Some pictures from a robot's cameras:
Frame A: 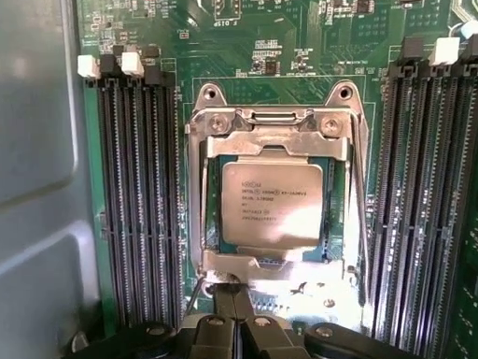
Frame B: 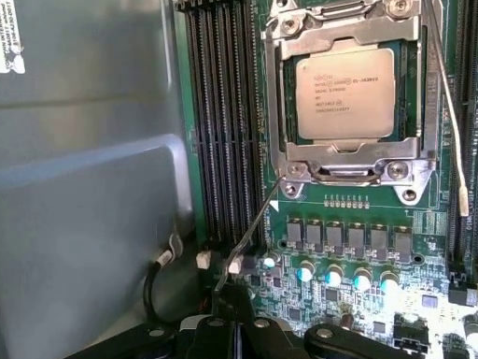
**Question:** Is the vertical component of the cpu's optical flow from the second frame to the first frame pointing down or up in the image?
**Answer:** down

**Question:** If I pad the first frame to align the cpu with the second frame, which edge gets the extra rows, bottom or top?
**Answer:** bottom

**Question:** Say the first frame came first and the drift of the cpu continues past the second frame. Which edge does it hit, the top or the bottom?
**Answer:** the top

